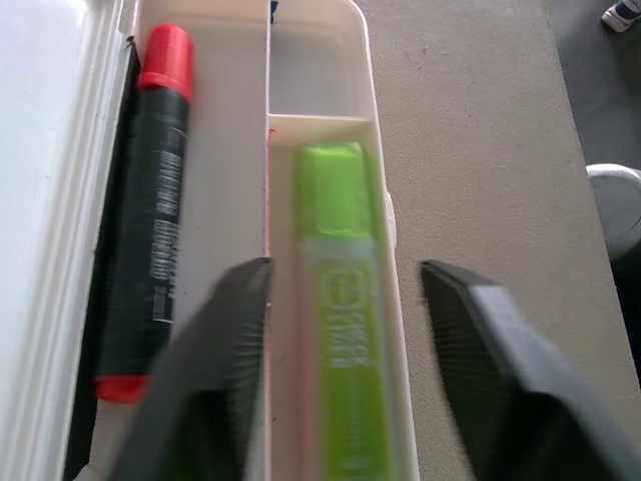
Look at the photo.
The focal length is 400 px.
Pixel (47, 361) appears at a camera distance of 81 mm.
From the look of it, pixel (243, 299) is 84 mm from the camera.
Seen from the camera, of pixel (170, 145) and pixel (16, 301) the further one is pixel (170, 145).
In this image, the depth of pixel (208, 194) is roughly 115 mm.
Pixel (154, 80) sits 115 mm from the camera.
The image puts pixel (34, 305) at a depth of 82 mm.
The distance from pixel (154, 80) to pixel (170, 145) is 22 mm.
